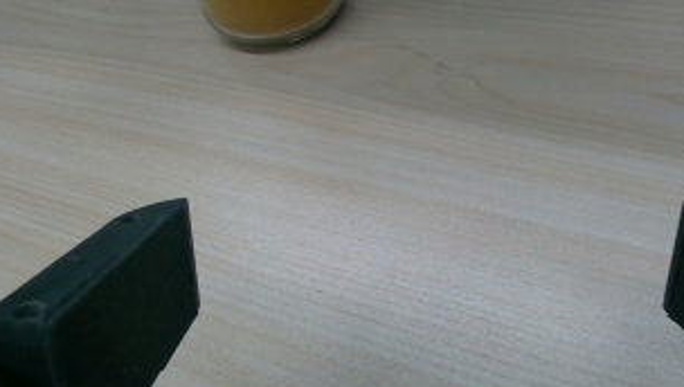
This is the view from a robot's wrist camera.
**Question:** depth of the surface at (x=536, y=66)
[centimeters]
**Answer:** around 25.0cm

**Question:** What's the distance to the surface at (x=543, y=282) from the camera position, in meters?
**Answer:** around 0.176m

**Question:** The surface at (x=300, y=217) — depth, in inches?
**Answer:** around 8.5in

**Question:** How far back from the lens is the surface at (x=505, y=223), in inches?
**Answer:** around 7.7in

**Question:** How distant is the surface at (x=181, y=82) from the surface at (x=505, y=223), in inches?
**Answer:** around 8.0in

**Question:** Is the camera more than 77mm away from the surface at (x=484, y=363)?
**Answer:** yes

